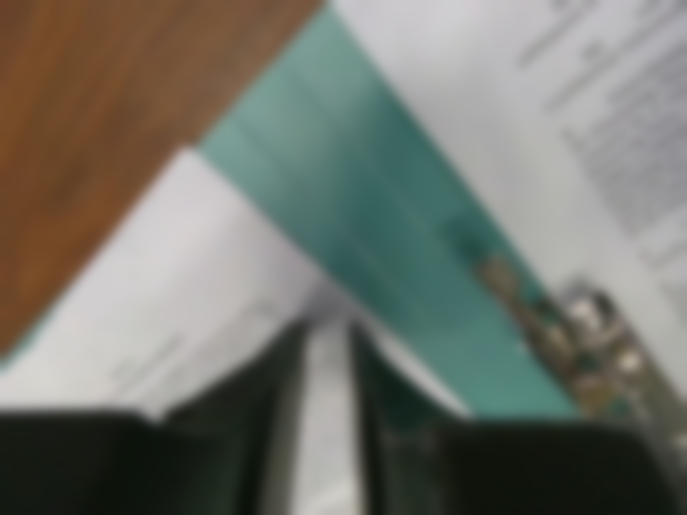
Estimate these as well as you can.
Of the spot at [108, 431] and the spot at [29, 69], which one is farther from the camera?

the spot at [29, 69]

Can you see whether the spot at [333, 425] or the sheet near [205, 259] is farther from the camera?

the spot at [333, 425]

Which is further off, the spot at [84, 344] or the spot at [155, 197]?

the spot at [84, 344]

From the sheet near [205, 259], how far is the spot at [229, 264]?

8 mm

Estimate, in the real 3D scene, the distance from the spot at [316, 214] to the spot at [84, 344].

121 mm

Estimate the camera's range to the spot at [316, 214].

124 mm

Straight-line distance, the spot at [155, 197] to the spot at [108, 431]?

110 mm

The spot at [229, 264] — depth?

138 mm

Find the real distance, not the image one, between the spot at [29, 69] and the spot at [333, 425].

158 mm

